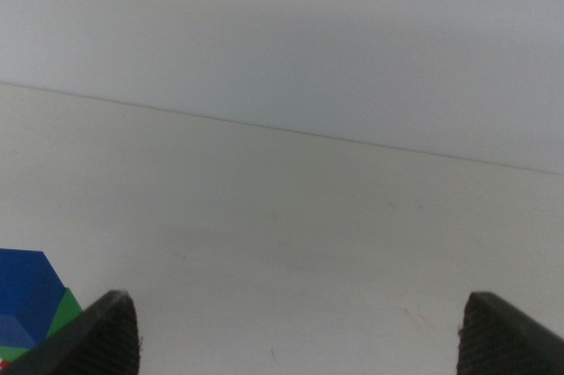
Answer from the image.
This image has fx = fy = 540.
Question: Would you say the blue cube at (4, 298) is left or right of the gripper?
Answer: left

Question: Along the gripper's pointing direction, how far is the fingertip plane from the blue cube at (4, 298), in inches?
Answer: 8.6

